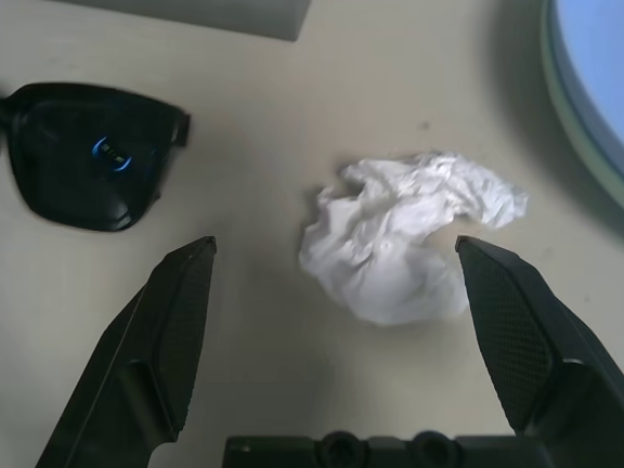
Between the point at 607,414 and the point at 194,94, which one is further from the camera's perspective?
the point at 194,94

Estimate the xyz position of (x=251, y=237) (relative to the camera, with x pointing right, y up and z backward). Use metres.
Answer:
(-0.023, -0.001, -0.164)

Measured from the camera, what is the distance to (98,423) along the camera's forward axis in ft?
0.224

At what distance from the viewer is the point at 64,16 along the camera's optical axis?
204 millimetres

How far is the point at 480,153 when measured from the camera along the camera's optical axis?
0.169 meters

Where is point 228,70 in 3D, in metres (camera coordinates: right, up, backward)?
(-0.038, 0.073, -0.188)

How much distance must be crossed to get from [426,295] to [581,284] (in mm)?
54

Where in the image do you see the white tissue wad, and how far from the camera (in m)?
(399, 243), 0.148 m

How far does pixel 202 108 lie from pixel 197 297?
0.104m

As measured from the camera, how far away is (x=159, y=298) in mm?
93

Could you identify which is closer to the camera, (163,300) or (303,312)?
(163,300)

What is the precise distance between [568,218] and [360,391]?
9.9cm

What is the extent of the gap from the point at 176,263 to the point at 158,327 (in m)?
0.024

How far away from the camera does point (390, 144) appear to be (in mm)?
173

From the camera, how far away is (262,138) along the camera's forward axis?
0.580ft

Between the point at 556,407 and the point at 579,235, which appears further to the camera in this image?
the point at 579,235

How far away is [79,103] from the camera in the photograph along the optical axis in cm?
16.4

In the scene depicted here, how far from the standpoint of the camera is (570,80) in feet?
0.465
